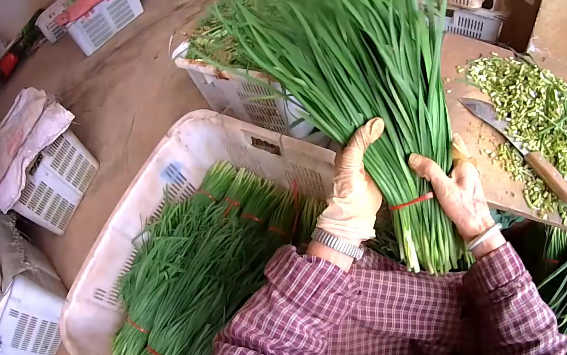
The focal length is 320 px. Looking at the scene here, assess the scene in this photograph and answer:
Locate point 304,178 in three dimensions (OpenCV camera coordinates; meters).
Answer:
(0.049, 0.003, 0.723)

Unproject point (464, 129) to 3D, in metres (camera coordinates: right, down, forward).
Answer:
(0.326, -0.083, 0.499)

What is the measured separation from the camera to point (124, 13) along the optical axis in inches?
76.95

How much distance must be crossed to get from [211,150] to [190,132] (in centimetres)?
8.6

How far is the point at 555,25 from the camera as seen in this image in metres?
0.470

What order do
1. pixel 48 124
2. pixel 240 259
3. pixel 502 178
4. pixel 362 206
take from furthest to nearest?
1. pixel 48 124
2. pixel 240 259
3. pixel 502 178
4. pixel 362 206

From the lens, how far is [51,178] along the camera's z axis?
3.307 ft

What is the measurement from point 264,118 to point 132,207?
47.2cm

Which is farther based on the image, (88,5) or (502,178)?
(88,5)

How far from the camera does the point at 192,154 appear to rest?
2.603ft

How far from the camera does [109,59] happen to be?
1.786 metres

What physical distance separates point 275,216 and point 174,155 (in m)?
0.292

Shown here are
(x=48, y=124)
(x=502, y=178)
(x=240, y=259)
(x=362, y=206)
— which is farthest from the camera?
(x=48, y=124)

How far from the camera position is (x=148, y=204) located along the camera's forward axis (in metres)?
0.721

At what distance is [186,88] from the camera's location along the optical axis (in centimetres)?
142.5

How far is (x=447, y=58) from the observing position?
23.45 inches

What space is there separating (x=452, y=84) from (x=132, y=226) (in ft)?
2.557

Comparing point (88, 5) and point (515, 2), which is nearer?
point (515, 2)

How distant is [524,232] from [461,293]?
0.511m

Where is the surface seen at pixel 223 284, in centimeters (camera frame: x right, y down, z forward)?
(-12.5, 21.4, 60.2)

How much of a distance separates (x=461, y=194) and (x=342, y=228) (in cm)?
13.7

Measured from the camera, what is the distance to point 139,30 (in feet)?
6.381

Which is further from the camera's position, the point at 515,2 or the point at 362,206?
the point at 515,2
